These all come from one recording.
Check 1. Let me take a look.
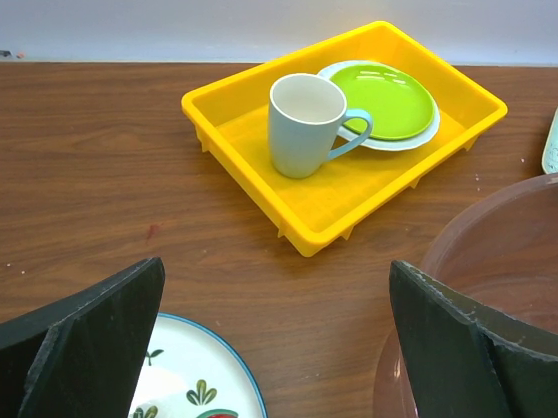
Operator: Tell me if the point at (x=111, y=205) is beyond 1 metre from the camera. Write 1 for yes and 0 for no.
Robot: 0
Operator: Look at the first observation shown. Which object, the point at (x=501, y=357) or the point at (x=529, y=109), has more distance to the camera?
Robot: the point at (x=529, y=109)
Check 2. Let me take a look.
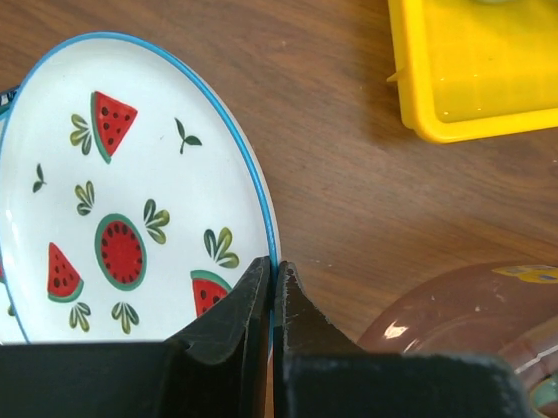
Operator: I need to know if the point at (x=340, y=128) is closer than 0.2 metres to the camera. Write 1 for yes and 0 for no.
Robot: 0
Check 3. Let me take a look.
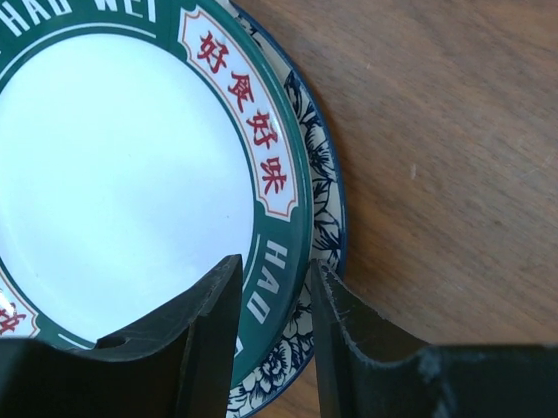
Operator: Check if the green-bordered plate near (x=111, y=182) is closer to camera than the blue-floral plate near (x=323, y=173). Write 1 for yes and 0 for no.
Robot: 0
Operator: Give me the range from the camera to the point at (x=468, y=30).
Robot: 0.144 metres
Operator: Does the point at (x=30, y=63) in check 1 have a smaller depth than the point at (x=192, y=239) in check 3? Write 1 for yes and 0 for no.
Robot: 0
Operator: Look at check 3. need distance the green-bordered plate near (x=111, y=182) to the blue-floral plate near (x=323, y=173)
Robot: 0.104 metres
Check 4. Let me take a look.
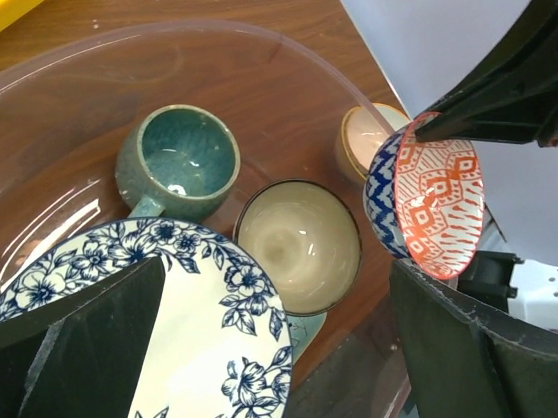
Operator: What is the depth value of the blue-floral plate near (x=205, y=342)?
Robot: 0.313 metres
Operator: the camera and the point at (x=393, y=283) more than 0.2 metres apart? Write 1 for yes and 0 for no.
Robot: 0
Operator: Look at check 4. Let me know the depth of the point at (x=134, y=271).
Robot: 0.128 metres
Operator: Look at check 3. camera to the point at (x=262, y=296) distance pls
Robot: 0.160 metres
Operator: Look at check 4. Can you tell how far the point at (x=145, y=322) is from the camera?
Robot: 0.134 metres
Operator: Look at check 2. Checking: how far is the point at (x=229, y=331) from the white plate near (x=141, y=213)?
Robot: 0.114 metres
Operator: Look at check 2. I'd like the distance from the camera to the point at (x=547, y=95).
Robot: 0.294 metres
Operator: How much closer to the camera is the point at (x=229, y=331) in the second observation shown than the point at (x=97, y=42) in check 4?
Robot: 0.172 metres
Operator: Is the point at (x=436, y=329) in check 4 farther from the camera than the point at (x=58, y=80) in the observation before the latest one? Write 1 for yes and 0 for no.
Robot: 0
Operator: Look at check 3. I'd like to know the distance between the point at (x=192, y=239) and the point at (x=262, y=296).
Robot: 0.043 metres
